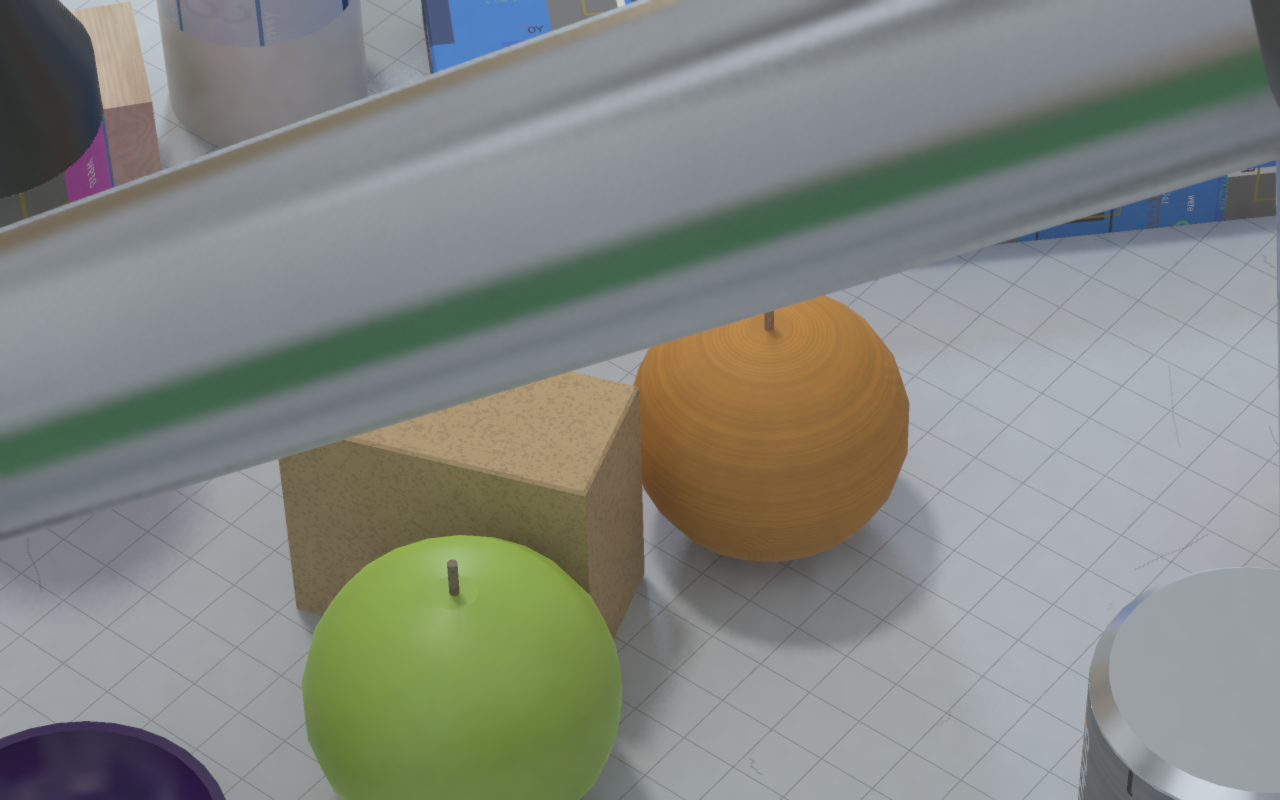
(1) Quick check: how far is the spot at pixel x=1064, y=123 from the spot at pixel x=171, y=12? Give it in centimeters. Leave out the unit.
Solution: 65.4
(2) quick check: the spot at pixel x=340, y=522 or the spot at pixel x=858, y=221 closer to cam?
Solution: spot at pixel x=858, y=221
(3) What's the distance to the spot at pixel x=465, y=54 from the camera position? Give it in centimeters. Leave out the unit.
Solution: 114.8
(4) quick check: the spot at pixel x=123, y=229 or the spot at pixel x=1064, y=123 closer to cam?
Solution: spot at pixel x=1064, y=123
